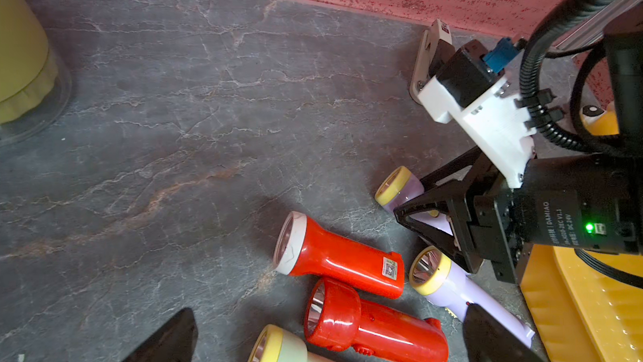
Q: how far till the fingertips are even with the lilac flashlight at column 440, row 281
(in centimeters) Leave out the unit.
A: 11
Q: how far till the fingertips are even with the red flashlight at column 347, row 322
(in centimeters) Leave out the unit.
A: 7
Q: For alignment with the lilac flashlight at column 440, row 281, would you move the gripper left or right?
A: right
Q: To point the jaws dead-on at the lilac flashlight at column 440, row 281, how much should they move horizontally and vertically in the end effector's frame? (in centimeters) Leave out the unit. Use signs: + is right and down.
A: [10, 10]
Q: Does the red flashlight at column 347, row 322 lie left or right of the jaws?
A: right
